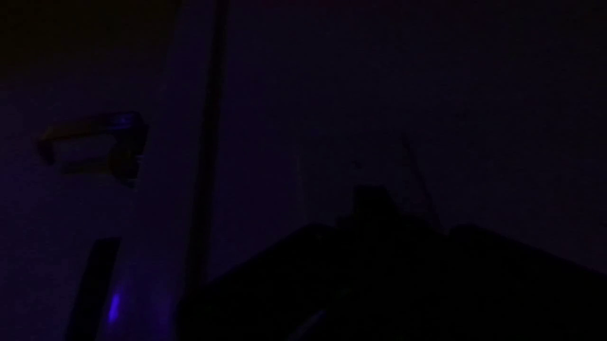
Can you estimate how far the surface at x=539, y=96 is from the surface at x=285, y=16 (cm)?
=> 21.3 centimeters.
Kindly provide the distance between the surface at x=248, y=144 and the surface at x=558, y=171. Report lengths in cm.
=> 18.1 centimeters.
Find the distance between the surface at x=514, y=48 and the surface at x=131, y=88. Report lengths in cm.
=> 45.4 centimeters.
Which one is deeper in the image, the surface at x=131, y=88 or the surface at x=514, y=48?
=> The surface at x=131, y=88.
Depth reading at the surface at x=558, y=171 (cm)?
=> 19.8 centimeters.
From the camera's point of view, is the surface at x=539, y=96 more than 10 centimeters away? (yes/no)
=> Yes.
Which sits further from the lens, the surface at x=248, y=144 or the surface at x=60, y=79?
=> The surface at x=60, y=79.
